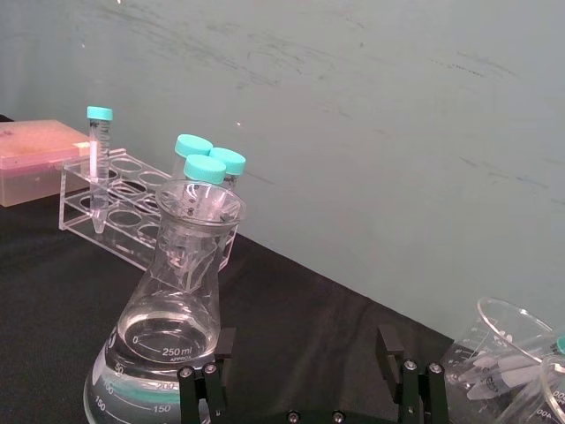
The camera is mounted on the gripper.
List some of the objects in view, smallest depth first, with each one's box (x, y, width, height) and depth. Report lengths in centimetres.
1. glass beaker: [441, 298, 111, 126]; 27.7 cm
2. pink plastic box: [0, 120, 89, 87]; 34.6 cm

